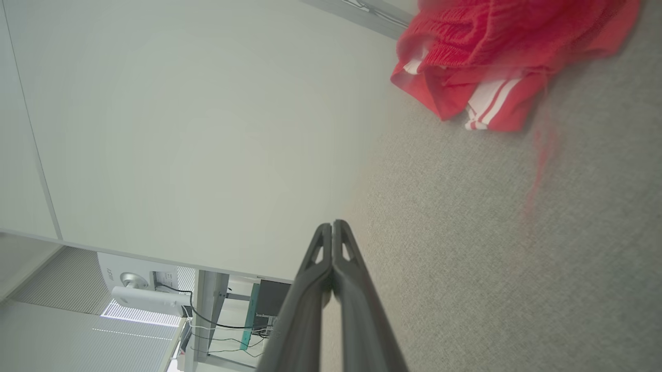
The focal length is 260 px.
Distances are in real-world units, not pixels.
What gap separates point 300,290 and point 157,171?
2.970 ft

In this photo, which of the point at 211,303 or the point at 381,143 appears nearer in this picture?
the point at 381,143

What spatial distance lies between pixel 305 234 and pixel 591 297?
0.914 meters

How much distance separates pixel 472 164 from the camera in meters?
0.205

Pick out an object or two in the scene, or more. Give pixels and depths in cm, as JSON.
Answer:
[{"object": "garment", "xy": [496, 56], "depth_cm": 15.5}]

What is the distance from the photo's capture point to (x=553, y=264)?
0.463ft

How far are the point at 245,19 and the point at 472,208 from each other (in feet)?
2.374

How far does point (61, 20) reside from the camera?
0.556 m

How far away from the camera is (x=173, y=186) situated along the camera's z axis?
32.53 inches

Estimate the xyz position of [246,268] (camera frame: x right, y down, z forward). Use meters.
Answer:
(-0.357, 0.262, 1.074)

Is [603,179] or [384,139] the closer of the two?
[603,179]

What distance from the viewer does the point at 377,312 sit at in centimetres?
6.4

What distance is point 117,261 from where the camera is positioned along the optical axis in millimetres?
1098

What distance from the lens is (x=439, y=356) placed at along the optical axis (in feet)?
0.663

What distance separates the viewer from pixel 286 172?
2.809 feet

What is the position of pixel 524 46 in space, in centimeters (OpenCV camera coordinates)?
(11.4, -9.4, 14.5)

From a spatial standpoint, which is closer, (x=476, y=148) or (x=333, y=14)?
(x=476, y=148)

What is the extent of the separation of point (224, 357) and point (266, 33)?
1707 millimetres
